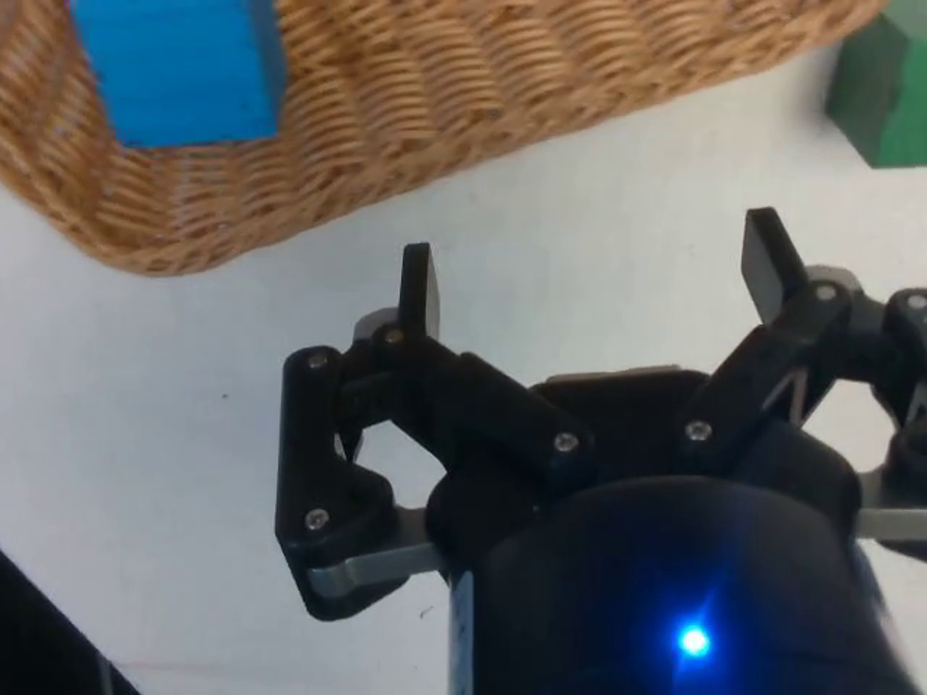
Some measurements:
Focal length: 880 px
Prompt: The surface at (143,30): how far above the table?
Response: 0.068 m

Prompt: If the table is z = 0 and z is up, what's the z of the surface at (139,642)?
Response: 0.000 m

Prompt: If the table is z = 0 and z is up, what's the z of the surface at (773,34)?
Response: 0.057 m

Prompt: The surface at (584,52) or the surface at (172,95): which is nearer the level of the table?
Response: the surface at (584,52)

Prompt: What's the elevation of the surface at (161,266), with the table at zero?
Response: 0.057 m

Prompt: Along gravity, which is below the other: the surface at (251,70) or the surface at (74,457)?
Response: the surface at (74,457)

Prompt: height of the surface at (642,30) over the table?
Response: 0.039 m

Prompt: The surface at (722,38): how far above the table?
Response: 0.051 m

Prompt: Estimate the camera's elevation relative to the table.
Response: 0.328 m

